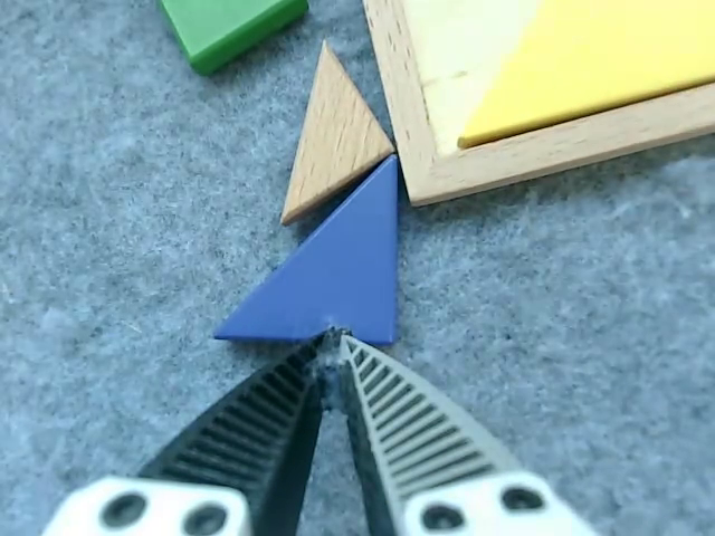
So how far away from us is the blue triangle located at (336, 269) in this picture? About 122 millimetres
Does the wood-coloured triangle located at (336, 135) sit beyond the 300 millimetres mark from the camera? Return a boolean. False
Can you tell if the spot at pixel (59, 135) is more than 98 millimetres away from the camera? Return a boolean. True
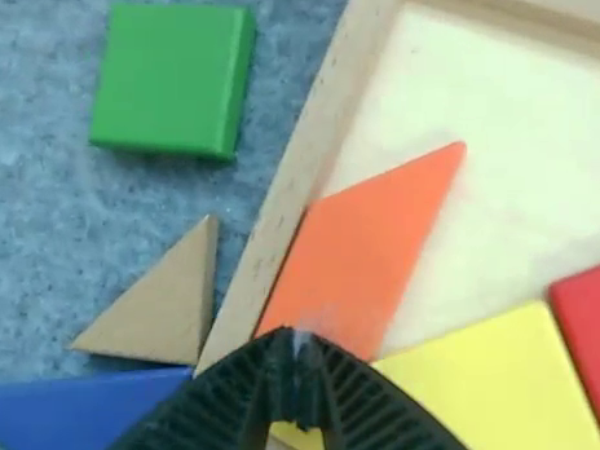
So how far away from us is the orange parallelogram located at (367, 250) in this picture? About 121 millimetres
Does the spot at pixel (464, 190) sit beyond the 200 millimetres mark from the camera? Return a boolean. False
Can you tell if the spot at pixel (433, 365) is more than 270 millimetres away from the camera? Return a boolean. False
